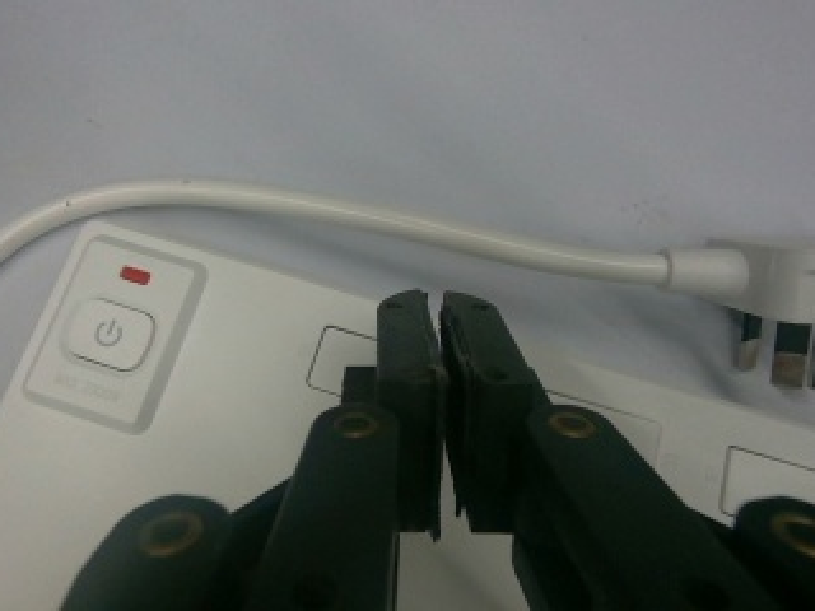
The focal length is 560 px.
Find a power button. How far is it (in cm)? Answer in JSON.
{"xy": [108, 332], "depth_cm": 11.8}
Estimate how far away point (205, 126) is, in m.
0.160
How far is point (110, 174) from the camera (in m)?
0.157
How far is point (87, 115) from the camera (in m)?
0.161
